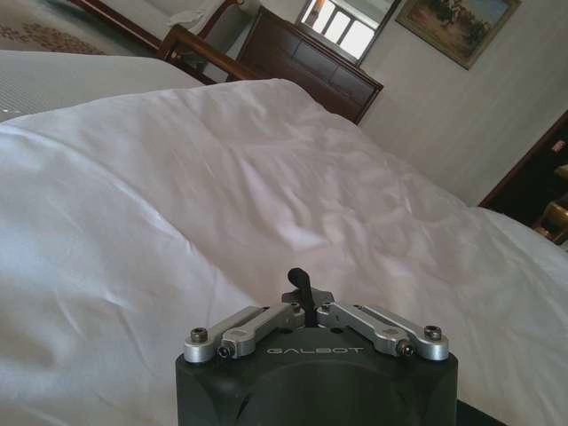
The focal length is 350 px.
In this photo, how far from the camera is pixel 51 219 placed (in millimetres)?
178

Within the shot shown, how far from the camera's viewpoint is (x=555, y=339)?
575mm

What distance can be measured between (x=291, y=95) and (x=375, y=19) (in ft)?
7.896

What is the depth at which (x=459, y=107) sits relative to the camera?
3260mm

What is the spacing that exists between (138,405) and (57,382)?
0.117ft

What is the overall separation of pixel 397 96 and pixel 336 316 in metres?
3.491

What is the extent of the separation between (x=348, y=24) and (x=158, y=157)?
333.1 centimetres

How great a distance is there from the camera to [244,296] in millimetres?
244

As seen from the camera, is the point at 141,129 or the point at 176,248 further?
the point at 141,129

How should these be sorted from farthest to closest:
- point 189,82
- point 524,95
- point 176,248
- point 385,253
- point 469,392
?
point 524,95 → point 189,82 → point 385,253 → point 469,392 → point 176,248

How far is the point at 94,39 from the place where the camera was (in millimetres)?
2626

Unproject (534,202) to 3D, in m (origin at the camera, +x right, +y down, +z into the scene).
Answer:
(2.364, -0.142, 3.296)

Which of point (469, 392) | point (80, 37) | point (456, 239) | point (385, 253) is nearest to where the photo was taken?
point (469, 392)

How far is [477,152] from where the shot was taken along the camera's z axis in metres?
3.385

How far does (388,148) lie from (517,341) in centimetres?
319.9

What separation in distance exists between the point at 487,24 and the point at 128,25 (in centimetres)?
295.2

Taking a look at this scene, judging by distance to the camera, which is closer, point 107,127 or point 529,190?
point 107,127

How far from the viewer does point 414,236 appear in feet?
1.881

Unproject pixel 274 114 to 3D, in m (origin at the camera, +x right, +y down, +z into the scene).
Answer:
(-0.026, -0.237, 0.798)

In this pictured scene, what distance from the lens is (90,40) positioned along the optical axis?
8.390ft

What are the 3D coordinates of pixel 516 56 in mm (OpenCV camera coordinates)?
(2031, -1420, 3049)

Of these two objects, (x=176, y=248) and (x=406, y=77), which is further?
(x=406, y=77)

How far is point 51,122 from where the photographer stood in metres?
0.237
